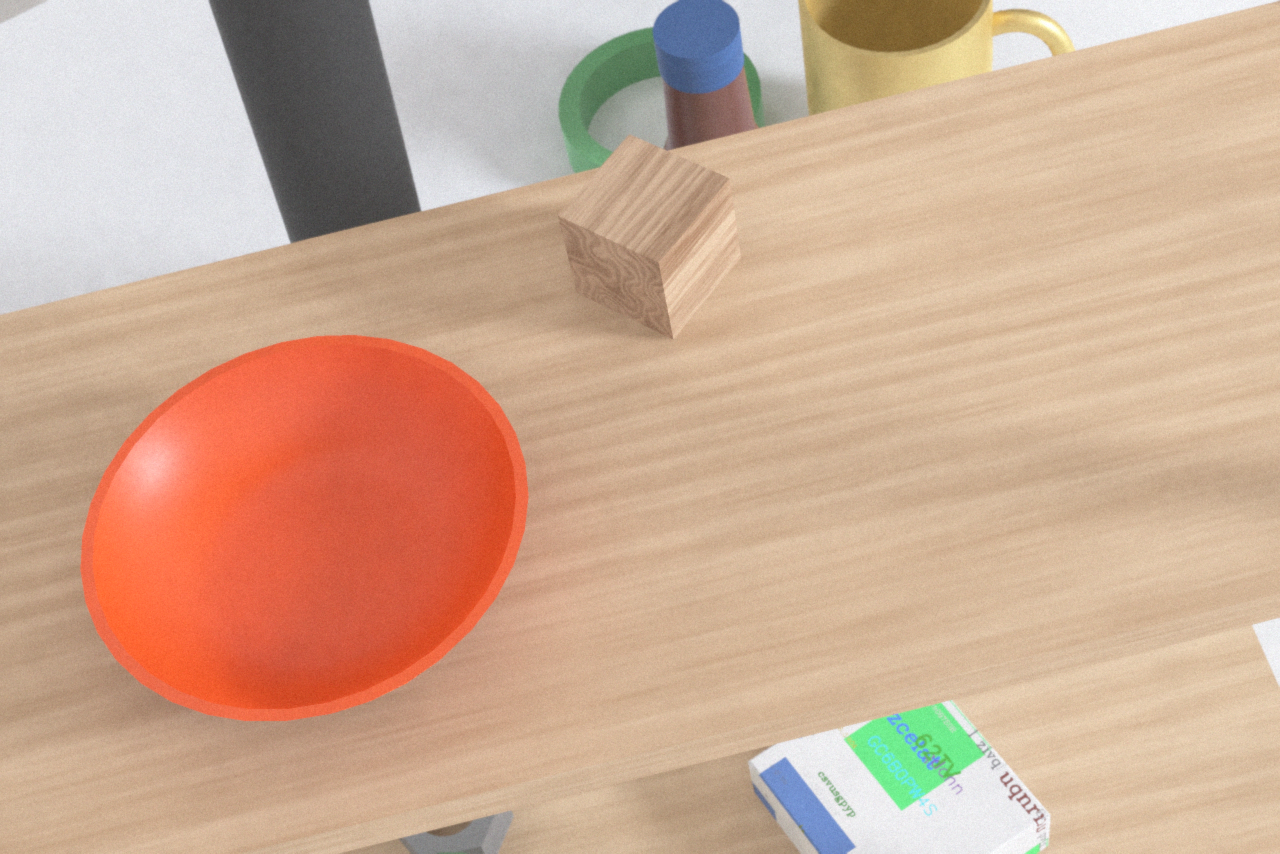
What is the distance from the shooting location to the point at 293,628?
1.689ft

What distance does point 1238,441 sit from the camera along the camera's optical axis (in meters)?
0.515

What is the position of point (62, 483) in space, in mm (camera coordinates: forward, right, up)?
(554, -150, -15)

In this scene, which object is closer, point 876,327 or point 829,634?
point 829,634

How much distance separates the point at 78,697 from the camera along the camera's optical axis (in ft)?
1.694

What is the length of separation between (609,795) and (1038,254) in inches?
13.17

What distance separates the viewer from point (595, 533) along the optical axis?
524 millimetres

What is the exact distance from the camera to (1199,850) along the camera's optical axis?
76.7cm

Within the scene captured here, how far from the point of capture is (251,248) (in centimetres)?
101.1

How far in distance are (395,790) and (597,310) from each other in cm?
14.3

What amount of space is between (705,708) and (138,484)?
0.500 feet

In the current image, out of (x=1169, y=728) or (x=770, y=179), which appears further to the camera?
(x=1169, y=728)

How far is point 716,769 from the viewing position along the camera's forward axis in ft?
2.658

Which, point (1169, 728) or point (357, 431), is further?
point (1169, 728)

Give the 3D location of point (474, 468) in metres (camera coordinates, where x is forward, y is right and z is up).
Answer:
(0.525, -0.041, -0.010)

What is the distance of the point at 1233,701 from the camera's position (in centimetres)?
79.9

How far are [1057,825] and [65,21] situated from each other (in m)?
0.671
